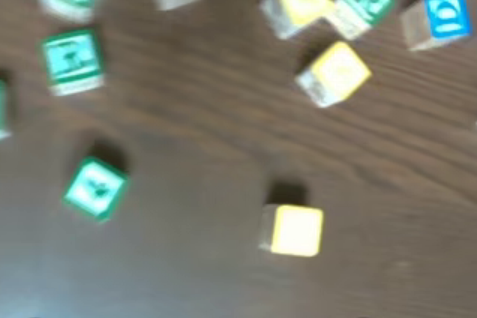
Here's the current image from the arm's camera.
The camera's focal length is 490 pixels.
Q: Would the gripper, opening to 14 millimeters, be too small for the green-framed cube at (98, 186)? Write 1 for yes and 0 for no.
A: 1
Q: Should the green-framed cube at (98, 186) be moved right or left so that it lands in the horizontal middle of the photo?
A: right
